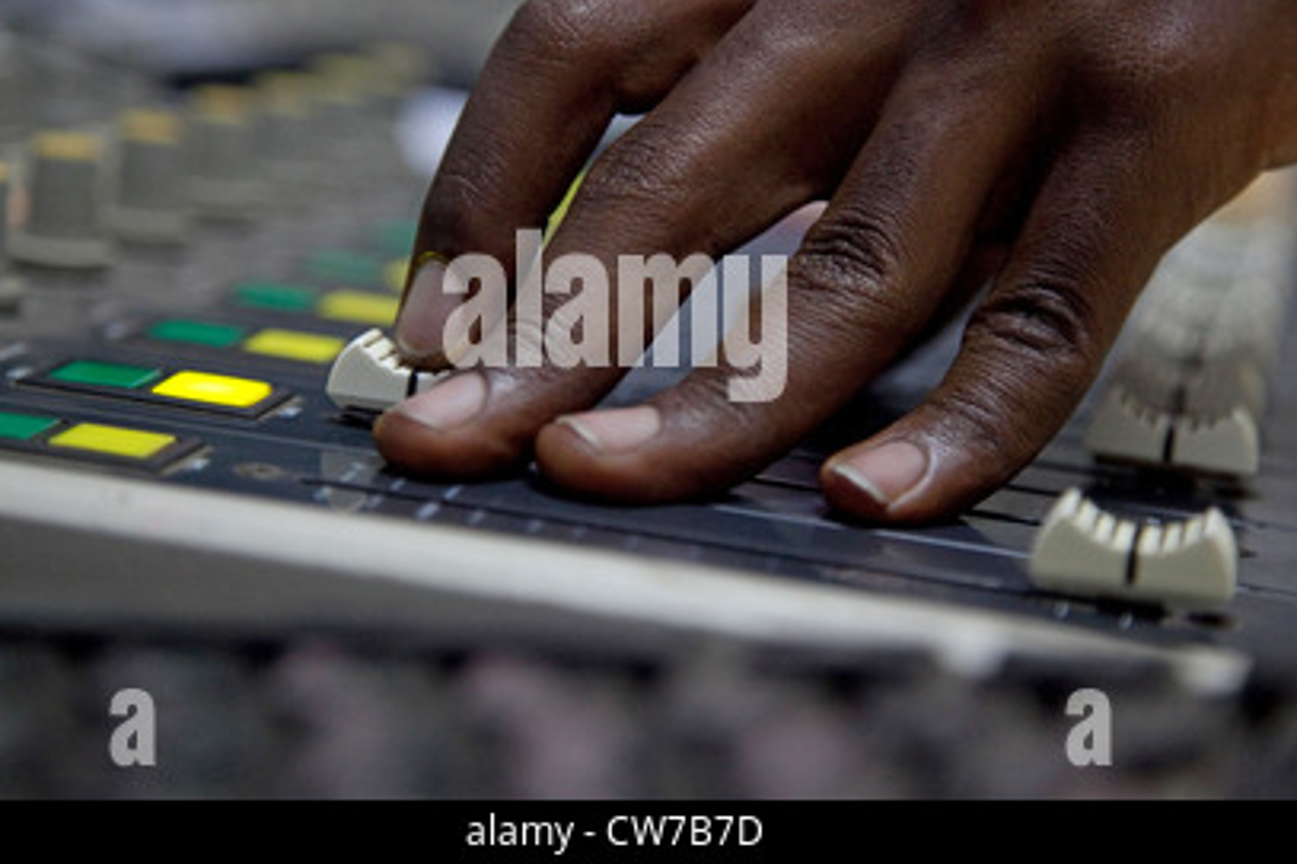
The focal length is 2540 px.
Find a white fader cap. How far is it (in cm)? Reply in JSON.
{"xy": [1136, 556], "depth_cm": 24.3}
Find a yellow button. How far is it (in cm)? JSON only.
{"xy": [113, 441], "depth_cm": 26.2}
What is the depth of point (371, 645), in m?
0.239
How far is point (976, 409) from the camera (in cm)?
27.6
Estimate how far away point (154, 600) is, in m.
0.239
